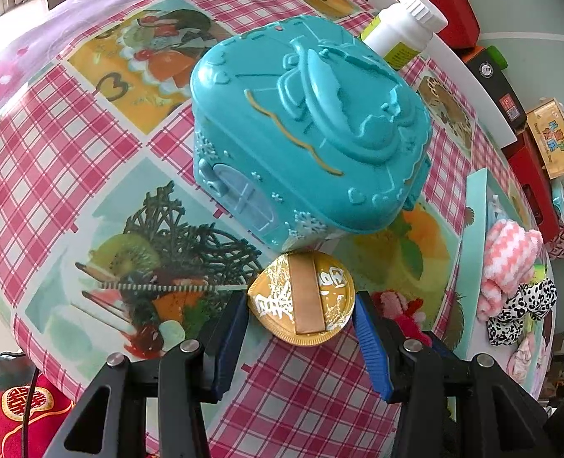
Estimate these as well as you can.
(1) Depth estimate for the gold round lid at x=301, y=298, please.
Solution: 0.116 m.
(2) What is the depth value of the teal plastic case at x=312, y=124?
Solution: 0.063 m.
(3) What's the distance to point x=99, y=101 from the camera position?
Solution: 0.117 m.
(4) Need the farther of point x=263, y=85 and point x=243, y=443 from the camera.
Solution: Point x=243, y=443.
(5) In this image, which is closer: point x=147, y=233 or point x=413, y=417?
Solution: Point x=413, y=417.
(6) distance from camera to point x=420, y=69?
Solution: 0.267 m.
